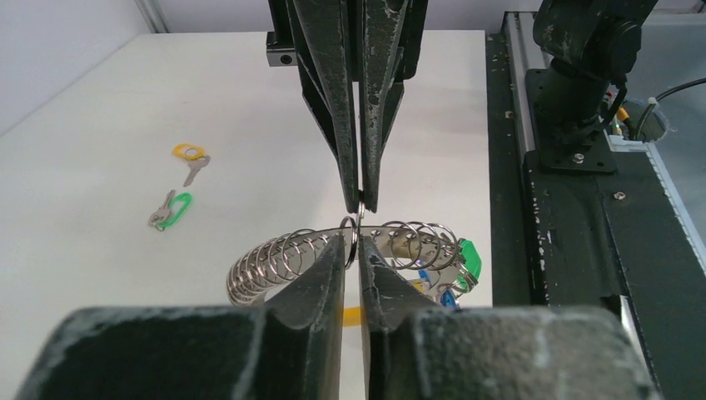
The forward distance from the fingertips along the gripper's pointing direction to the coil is 0.3 inches.
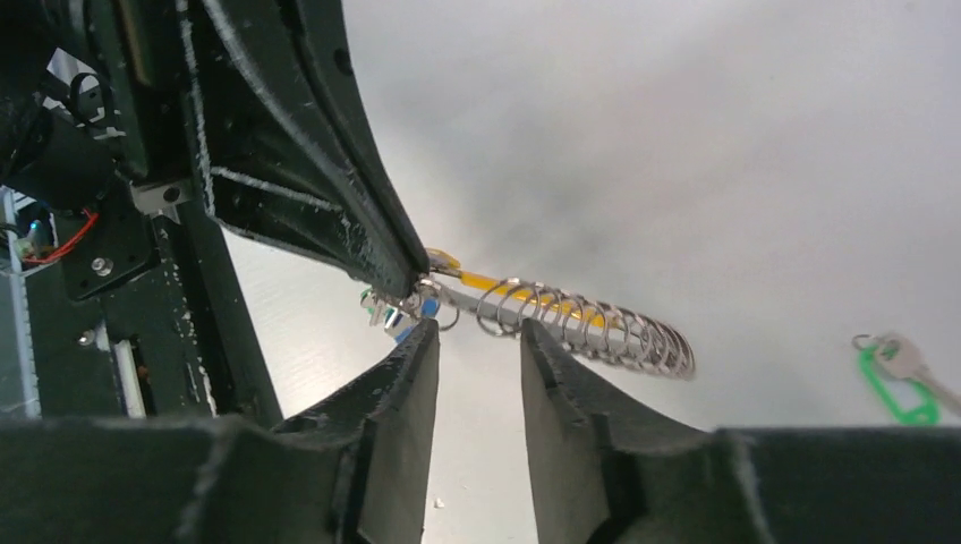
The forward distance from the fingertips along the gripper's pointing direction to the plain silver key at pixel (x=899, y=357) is 2.0 inches.
